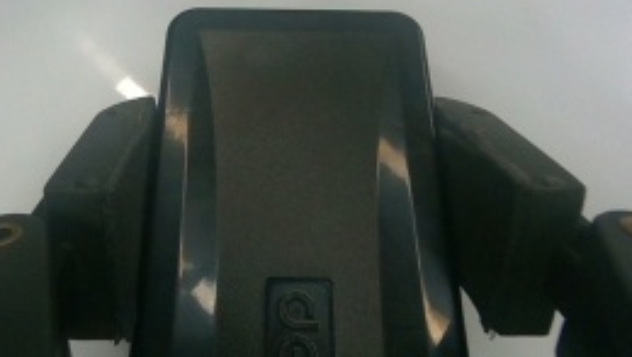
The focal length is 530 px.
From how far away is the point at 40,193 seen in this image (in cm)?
11.2

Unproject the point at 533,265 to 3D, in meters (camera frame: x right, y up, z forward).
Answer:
(0.030, -0.012, 0.079)

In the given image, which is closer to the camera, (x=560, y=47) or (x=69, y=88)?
(x=69, y=88)

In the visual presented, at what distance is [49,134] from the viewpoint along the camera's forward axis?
0.117 metres

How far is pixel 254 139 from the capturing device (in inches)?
3.54

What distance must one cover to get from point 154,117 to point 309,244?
0.121 feet

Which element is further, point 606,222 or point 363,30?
point 363,30

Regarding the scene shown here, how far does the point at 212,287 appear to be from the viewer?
0.079m

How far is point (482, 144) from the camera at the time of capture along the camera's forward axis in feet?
0.280

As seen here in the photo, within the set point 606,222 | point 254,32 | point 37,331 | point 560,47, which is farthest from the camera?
point 560,47

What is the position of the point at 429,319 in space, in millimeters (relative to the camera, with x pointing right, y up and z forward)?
(16, -20, 81)

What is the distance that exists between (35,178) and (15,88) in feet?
0.084

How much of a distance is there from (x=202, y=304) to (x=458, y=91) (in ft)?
0.284

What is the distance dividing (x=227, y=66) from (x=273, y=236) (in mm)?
34

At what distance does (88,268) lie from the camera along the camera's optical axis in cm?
7.0

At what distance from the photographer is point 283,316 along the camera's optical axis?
78 millimetres

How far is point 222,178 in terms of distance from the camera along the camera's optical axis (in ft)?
0.284
